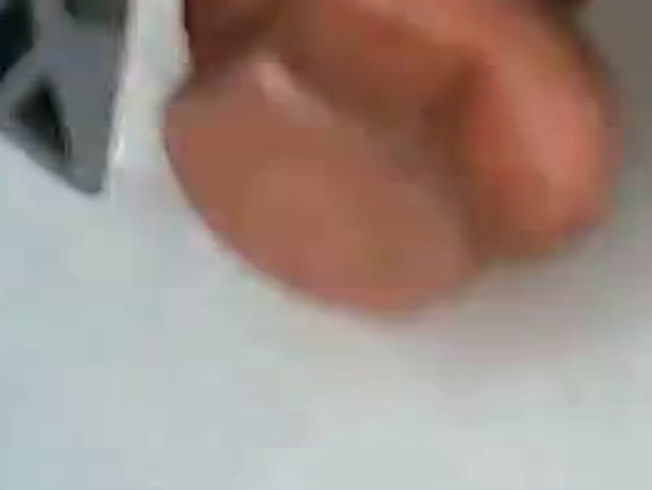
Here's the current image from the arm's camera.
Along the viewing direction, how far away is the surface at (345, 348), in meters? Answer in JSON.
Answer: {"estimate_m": 0.152}
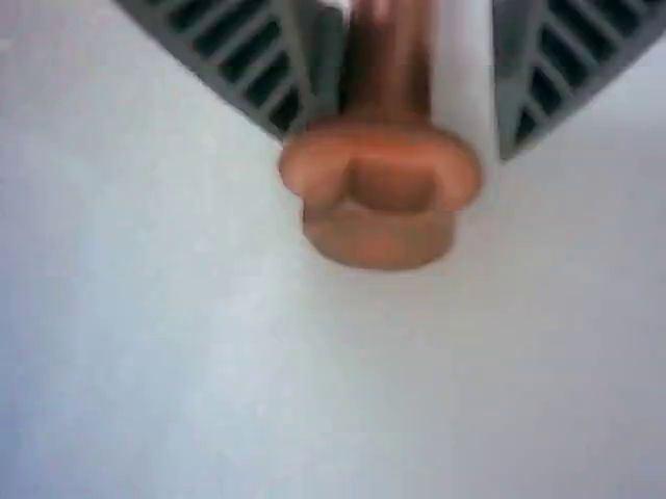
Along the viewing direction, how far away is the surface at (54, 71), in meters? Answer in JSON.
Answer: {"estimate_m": 0.124}
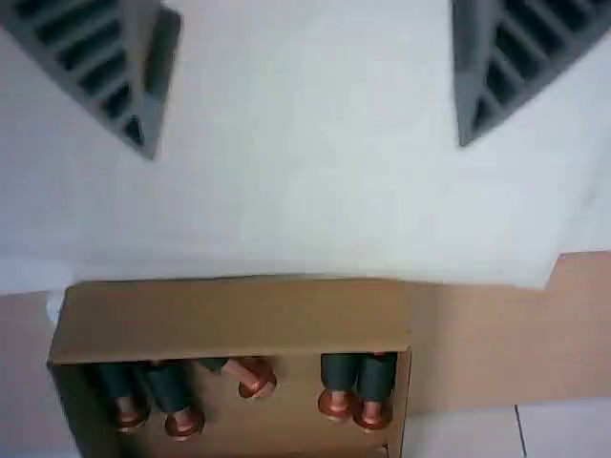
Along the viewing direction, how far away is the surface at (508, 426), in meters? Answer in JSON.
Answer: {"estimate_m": 0.250}
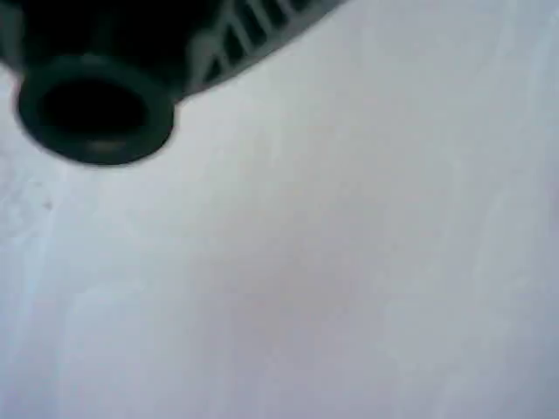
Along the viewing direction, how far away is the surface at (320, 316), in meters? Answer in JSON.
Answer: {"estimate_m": 0.275}
